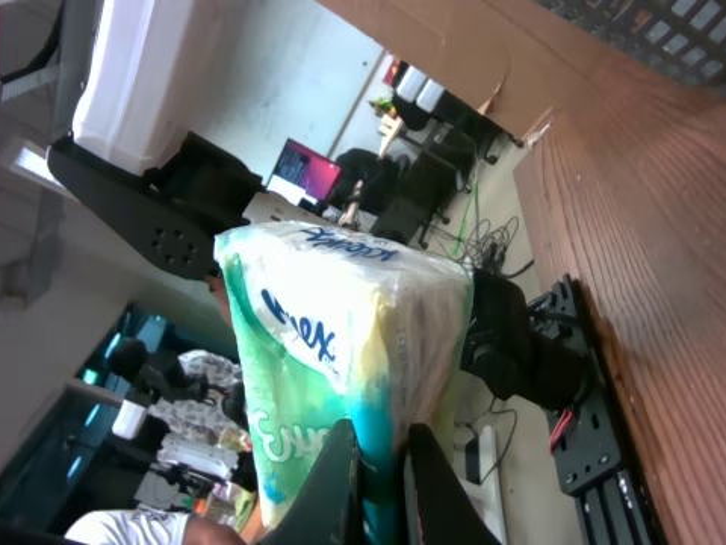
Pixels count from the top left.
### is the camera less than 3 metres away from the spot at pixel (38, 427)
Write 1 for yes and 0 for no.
0

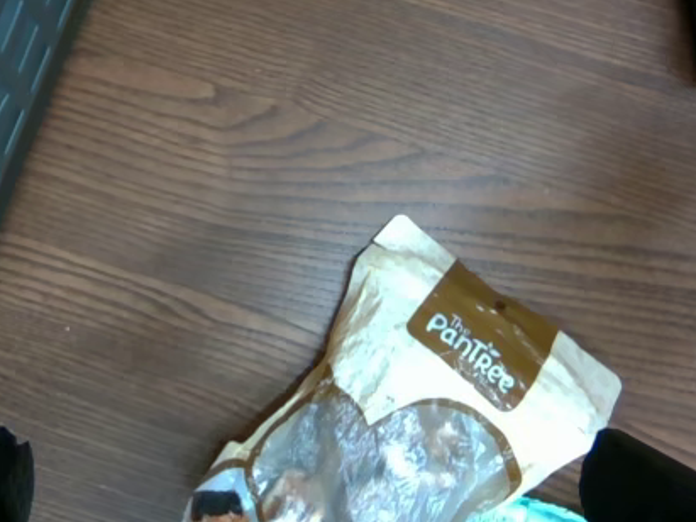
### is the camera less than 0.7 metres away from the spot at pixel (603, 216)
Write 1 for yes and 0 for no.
1

